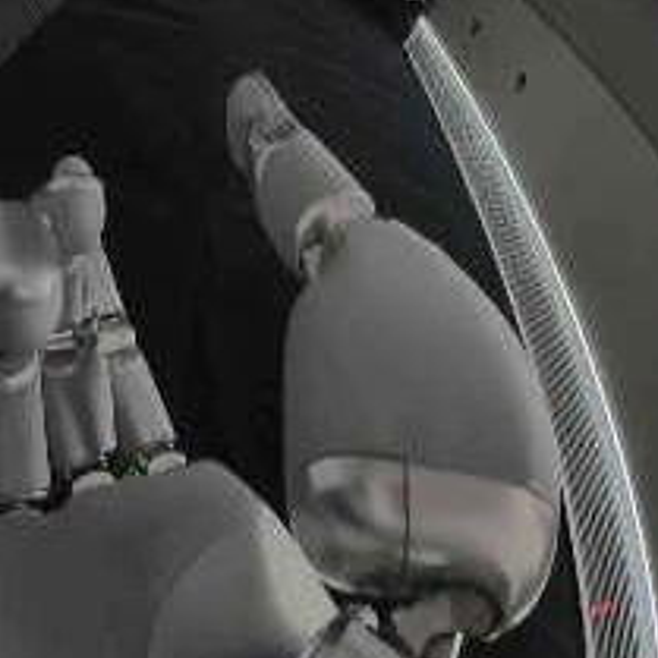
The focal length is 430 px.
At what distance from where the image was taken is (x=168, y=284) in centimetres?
74.6

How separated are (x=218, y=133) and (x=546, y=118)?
49.16 inches

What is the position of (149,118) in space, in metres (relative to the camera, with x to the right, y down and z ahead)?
(-0.404, -0.391, 0.867)

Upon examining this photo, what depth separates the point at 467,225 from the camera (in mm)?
1659

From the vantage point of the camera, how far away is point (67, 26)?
31.63 inches

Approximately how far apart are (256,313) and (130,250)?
27.0 cm

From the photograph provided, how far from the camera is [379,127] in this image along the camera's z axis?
156.6 cm

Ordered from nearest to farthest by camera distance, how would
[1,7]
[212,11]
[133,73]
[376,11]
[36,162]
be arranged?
[1,7], [36,162], [133,73], [212,11], [376,11]

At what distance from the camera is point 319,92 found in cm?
139.8

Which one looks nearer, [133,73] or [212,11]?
[133,73]

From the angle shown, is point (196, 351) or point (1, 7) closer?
point (1, 7)

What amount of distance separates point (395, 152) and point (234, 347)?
1.024 meters

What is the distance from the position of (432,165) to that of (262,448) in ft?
4.295

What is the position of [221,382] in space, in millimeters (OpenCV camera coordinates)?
(-186, 78, 746)

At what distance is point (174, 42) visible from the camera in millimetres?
1034

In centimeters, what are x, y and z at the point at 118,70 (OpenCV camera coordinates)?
(-49.6, -50.3, 85.8)

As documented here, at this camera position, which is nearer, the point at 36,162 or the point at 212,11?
the point at 36,162

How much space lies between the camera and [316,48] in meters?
1.553

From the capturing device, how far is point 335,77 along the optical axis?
1534 millimetres

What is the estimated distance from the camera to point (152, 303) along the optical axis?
2.336 ft

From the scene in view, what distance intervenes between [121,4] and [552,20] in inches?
63.34

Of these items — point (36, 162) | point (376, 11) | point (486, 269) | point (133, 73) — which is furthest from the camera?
point (376, 11)

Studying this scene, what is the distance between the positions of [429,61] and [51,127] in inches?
81.69
